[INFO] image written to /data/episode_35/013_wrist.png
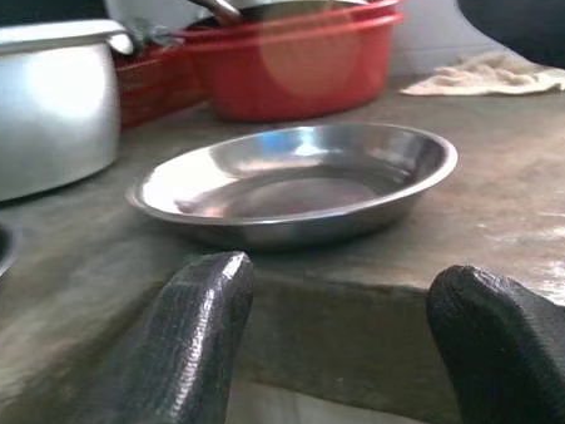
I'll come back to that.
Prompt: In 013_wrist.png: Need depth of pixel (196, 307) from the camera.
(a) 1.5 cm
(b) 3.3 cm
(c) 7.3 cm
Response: c

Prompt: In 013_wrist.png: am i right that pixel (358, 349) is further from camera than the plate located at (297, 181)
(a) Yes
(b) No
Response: b

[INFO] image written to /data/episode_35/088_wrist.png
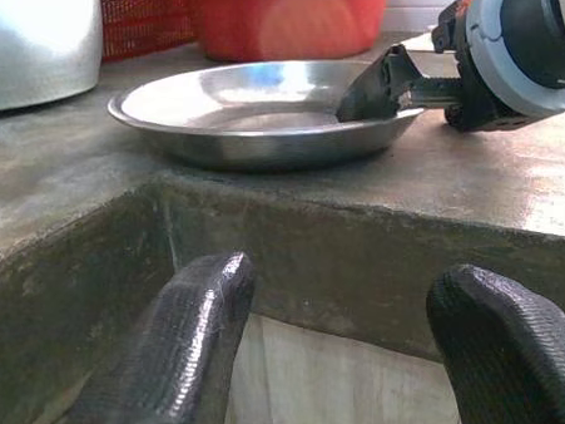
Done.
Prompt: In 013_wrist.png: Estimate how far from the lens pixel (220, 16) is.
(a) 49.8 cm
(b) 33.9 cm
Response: a

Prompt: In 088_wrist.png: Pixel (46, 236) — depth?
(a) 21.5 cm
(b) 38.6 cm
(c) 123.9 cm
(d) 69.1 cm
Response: a

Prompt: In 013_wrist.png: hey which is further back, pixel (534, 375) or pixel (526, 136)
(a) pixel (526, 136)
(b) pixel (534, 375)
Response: a

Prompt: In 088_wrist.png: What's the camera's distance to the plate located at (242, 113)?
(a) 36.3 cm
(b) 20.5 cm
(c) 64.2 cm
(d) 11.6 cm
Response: a

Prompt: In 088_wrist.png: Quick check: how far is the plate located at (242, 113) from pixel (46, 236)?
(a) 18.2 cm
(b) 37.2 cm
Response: a

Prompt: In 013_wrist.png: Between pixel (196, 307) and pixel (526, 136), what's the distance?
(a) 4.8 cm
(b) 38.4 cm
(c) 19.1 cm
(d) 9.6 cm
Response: b

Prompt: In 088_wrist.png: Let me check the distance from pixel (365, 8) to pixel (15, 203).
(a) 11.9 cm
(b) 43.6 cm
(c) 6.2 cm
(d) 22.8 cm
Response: b

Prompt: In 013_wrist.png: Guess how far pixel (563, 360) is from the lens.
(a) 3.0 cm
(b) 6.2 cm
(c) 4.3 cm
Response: b

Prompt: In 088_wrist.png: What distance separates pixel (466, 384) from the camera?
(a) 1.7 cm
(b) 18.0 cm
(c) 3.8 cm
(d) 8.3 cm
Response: d

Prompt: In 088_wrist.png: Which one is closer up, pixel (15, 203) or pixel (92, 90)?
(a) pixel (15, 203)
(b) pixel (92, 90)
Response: a

